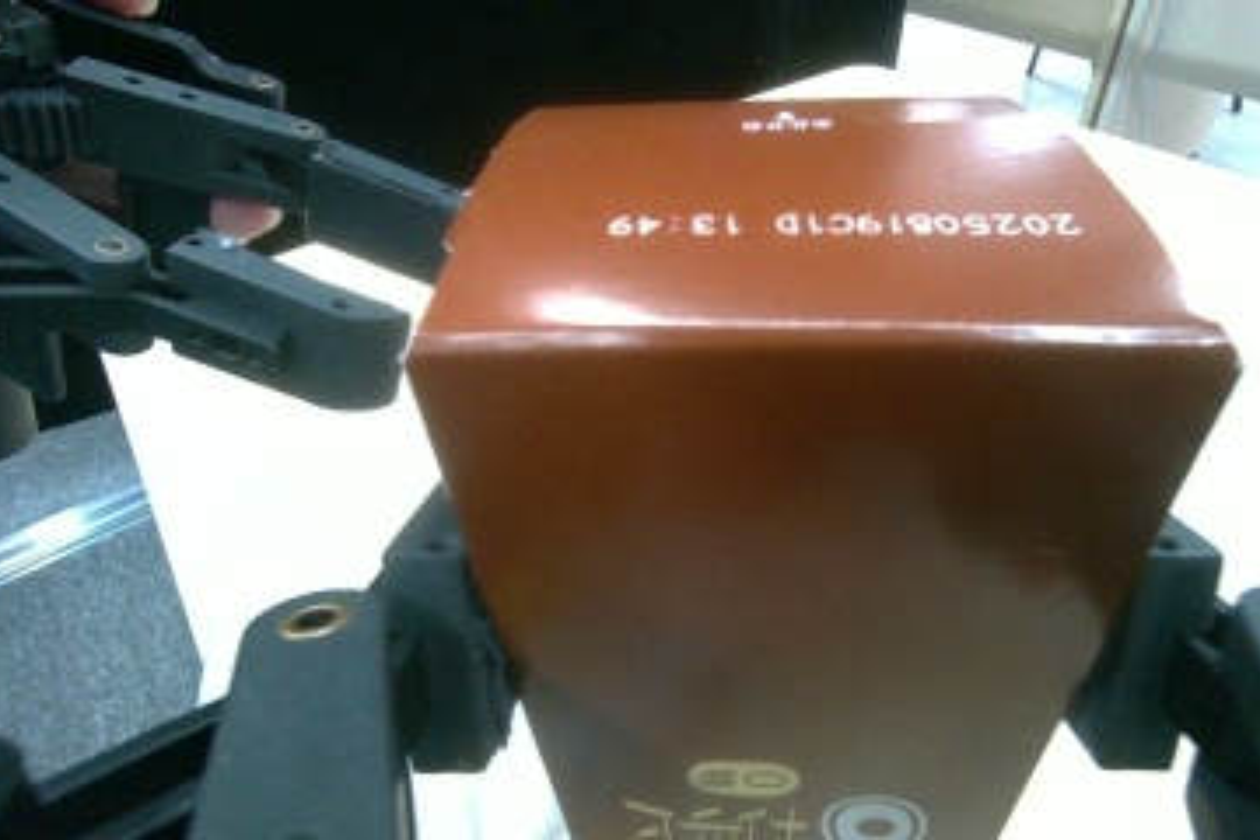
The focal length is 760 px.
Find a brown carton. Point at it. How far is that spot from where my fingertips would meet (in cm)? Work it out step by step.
Where the fingertips would meet: pixel (756, 466), depth ≈ 11.2 cm
Brown carton: pixel (813, 509), depth ≈ 6.1 cm
Ahead = object depth − fingertip depth = 6.1 − 11.2 = -5.1 cm
Right of the fingertips ≈ 0.1 cm
Down from the fingertips ≈ 0.1 cm
Straight-line distance = √(ahead² + right² + down²) = √((-5.1)² + 0.1² + 0.1²) = 5.1 cm
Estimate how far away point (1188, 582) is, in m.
0.07
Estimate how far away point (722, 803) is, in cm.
9.5
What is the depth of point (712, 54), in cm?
142.3
